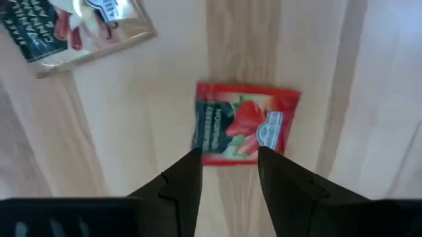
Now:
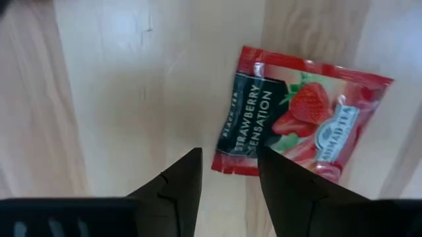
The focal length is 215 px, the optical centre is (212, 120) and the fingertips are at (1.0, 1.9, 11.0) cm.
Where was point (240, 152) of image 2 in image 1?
[206, 150]
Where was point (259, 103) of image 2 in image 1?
[214, 117]
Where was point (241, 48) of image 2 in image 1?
[196, 85]
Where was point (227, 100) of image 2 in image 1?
[192, 117]
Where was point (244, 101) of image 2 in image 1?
[203, 117]
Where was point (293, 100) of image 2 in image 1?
[236, 113]
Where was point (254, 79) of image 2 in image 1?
[208, 103]
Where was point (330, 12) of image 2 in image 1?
[252, 54]
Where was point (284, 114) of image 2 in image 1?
[232, 122]
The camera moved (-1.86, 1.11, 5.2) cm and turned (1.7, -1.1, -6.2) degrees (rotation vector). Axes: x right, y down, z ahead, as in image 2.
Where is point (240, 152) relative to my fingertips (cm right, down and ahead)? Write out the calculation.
Match in image 1: (206, 150)
Lens distortion: small
Corrected for the turn = (206, 150) rotated by (-1.7, 1.1, 6.2) degrees = (207, 156)
Parallax in x = 207 - 240 = -33 px
Pixels from centre = 207 - 212 = -5 px
Depth = (focal length · move right - pixels from centre · move ahead) / parallax = (215 · (-1.86) - (-5) · 5.2) / (-33) = (-399.9 - (-26)) / (-33) = -373.9 / (-33) = 11.3 cm
Right of the camera = (x - centre x) · depth / focal length = (240 - 212) · 11.3 / 215 = 1.5 cm
Down from the camera = (y - centre y) · depth / focal length = (152 - 120) · 11.3 / 215 = 1.7 cm
Offset = (right, down, depth) - fingertips = (1.5, 1.7, 11.3) - (1.0, 1.9, 11.0) = (0.5, -0.2, 0.3) cm
Is that point where the fingertips would close? yes
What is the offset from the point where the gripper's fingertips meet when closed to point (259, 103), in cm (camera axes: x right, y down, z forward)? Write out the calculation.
Match in image 1: (214, 117)
Lens distortion: small
Corrected for the turn = (214, 117) rotated by (-1.7, 1.1, 6.2) degrees = (218, 124)
Parallax in x = 218 - 259 = -41 px
Pixels from centre = 218 - 212 = 6 px
Depth = (focal length · move right - pixels from centre · move ahead) / parallax = (215 · (-1.86) - 6 · 5.2) / (-41) = (-399.9 - 31.2) / (-41) = -431.1 / (-41) = 10.5 cm
Right of the camera = (x - centre x) · depth / focal length = (259 - 212) · 10.5 / 215 = 2.3 cm
Down from the camera = (y - centre y) · depth / focal length = (103 - 120) · 10.5 / 215 = -0.8 cm
Offset = (right, down, depth) - fingertips = (2.3, -0.8, 10.5) - (1.0, 1.9, 11.0) = (1.3, -2.7, -0.5) cm
Is that point where the fingertips would close? no
